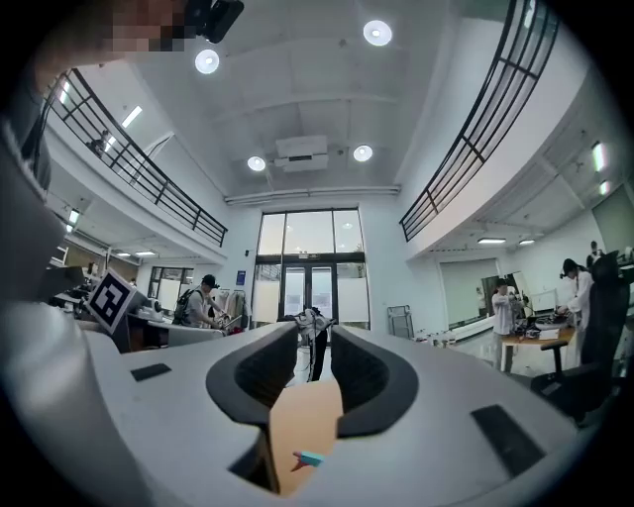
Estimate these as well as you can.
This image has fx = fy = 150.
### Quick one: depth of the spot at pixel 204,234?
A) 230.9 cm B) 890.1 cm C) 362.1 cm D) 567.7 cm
C

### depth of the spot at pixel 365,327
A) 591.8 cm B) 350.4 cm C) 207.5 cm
B

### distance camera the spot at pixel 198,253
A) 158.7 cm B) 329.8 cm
B

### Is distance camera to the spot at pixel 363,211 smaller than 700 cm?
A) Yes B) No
A

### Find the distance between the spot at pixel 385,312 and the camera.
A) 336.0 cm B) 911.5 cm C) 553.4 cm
A

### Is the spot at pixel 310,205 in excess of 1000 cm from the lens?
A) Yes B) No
B

